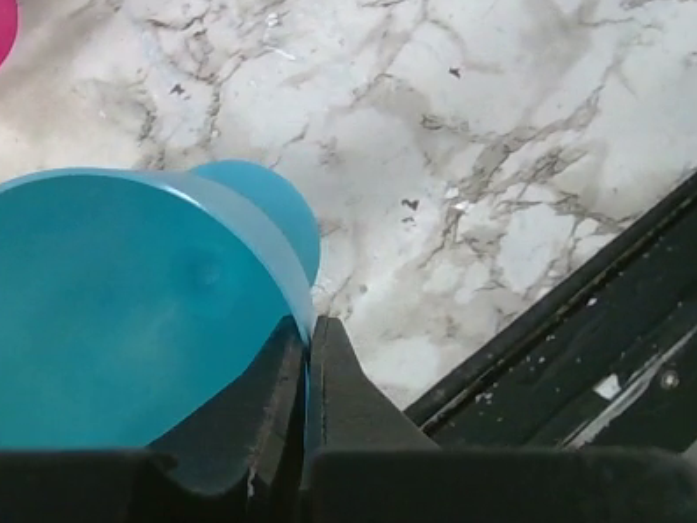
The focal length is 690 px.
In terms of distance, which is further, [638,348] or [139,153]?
[638,348]

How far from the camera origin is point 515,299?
40.5 cm

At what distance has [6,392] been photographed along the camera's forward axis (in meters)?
0.151

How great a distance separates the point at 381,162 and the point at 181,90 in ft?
0.367

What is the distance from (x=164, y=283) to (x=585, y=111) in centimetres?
31.1

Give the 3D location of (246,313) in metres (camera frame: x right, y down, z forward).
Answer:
(-0.028, 0.014, 0.192)

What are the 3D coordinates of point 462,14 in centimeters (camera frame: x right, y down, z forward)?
(6.4, -14.0, 38.6)

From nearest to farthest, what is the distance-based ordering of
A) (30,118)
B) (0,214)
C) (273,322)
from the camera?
(0,214), (273,322), (30,118)

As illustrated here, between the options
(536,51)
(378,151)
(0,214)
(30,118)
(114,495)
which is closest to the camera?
(114,495)

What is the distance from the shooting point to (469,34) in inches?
15.26

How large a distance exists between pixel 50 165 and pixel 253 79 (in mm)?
109

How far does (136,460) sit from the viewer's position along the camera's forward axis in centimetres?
3.5

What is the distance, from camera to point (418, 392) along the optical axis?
391mm

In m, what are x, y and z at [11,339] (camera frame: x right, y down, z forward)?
(-0.075, 0.017, 0.153)

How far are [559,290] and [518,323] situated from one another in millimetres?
33

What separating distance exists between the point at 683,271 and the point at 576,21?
0.563 feet

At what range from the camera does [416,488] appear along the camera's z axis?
33mm

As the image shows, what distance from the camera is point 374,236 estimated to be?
37.7 cm

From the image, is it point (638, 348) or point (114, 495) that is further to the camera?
point (638, 348)

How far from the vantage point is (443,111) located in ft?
1.265

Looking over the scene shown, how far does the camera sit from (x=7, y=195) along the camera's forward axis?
0.130m

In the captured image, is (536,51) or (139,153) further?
(536,51)

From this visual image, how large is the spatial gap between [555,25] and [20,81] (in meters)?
0.295
